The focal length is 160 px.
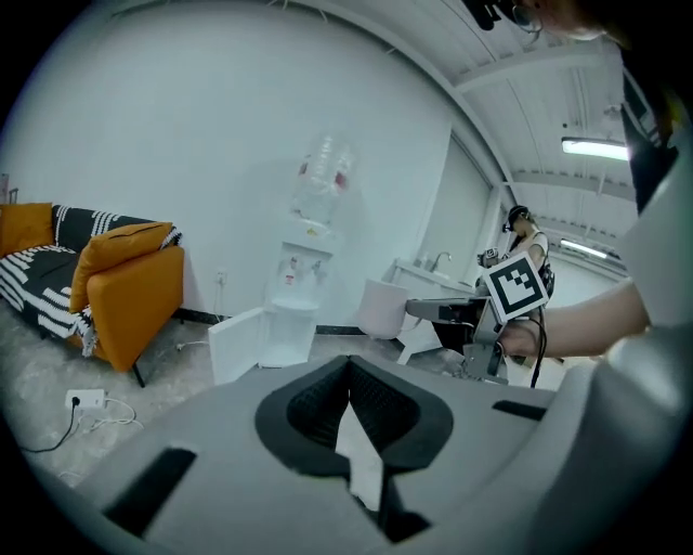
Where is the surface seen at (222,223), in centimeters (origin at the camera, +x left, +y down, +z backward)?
(75.0, -31.8, -82.1)

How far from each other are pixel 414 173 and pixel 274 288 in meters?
1.407

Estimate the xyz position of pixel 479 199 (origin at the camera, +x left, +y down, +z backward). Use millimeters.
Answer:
(-2019, -1173, -1965)

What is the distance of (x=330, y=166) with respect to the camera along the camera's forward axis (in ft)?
2.238

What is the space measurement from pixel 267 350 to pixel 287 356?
0.419 feet

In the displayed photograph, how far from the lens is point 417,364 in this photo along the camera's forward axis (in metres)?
1.284

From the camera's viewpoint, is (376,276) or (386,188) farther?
(376,276)

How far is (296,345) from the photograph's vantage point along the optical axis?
0.915 meters

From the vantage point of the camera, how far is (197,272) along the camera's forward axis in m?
0.834

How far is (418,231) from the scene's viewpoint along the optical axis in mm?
1420

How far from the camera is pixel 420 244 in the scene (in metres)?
1.471

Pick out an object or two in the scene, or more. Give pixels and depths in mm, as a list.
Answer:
- cup (382,310): 256 mm

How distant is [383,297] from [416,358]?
1.453m

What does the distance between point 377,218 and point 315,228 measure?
2.230ft

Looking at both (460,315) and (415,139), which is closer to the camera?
(460,315)

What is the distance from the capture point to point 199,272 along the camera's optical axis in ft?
2.756

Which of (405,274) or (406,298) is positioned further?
(405,274)

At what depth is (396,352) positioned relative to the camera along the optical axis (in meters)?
1.420
